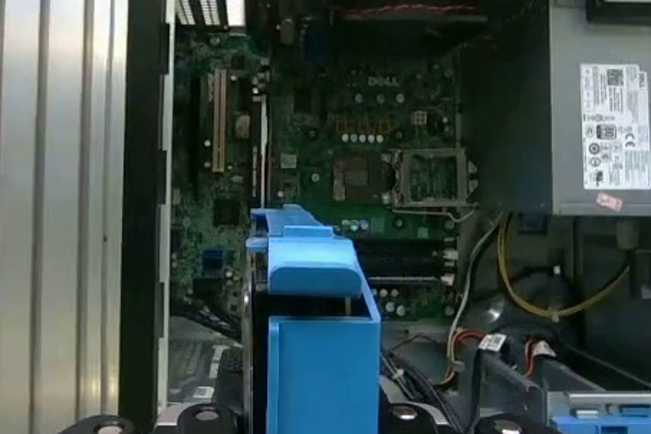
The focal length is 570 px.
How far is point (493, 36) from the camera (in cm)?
43.4
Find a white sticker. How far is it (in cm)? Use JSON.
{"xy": [614, 89], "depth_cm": 35.0}
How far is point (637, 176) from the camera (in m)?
0.347
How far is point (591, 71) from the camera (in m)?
0.351
